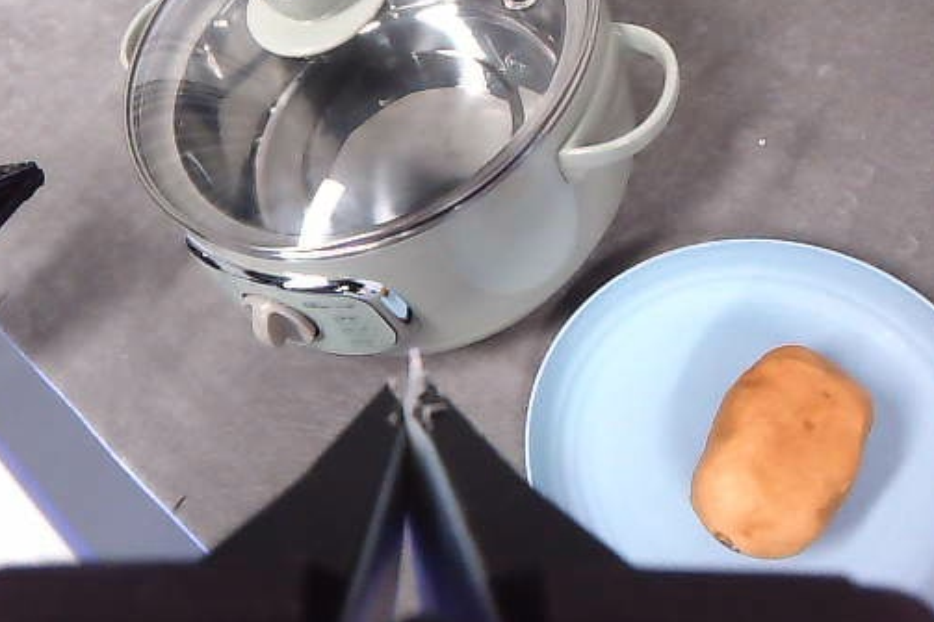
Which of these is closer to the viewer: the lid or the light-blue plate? the light-blue plate
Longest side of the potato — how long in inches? 3.4 inches
